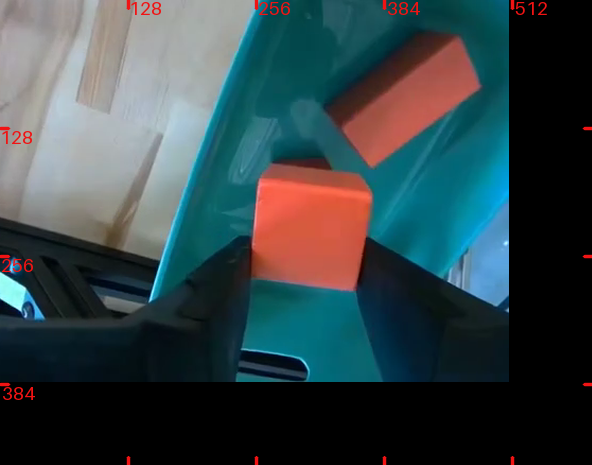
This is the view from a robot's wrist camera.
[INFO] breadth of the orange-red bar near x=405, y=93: 36mm
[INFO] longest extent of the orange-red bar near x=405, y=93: 61mm
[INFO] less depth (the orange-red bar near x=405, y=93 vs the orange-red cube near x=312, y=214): The orange-red cube
